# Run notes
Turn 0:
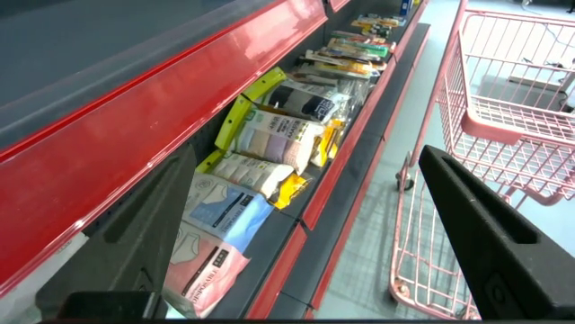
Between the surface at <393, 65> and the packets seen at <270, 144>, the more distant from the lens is the surface at <393, 65>.
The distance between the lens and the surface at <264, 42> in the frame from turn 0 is 232 mm.
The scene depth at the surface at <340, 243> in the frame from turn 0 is 1024 mm.
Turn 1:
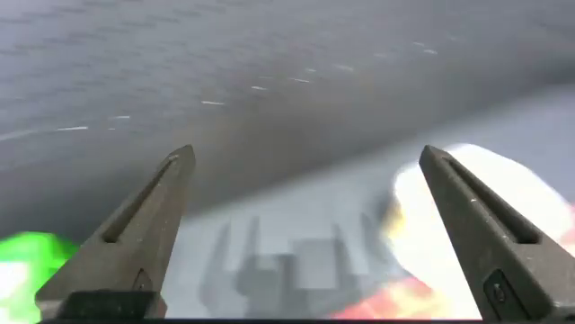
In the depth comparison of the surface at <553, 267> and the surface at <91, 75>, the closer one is the surface at <553, 267>.
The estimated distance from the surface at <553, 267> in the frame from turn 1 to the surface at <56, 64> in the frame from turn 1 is 444 mm.
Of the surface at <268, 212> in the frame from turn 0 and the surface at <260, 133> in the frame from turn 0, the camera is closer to the surface at <268, 212> in the frame from turn 0.
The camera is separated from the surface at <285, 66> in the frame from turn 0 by 928 mm.
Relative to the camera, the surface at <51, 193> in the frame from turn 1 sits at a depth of 379 mm.
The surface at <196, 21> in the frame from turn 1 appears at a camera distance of 348 mm.
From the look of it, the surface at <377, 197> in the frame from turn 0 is 1287 mm from the camera.
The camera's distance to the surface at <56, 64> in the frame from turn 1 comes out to 334 mm.
